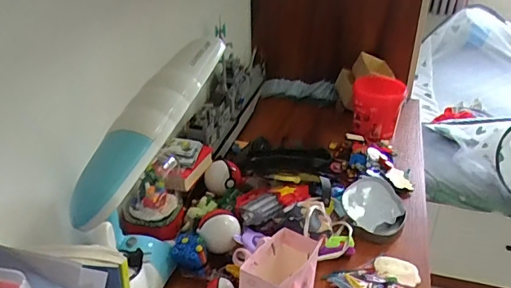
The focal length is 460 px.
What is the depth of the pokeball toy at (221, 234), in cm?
80.5
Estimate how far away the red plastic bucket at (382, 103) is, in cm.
119.3
